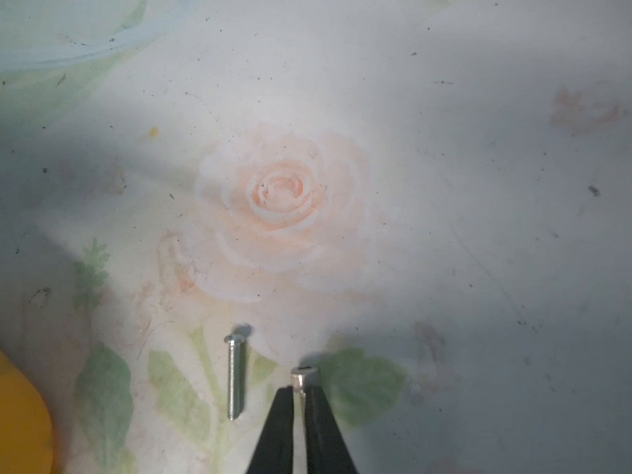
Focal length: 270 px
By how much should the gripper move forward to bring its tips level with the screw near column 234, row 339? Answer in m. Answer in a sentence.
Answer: Along the gripper's pointing direction, the screw near column 234, row 339 lies ahead of the fingertips by 0.029 m.
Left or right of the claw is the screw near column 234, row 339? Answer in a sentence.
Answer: In the photo, the screw near column 234, row 339 is found to the left of the gripper.
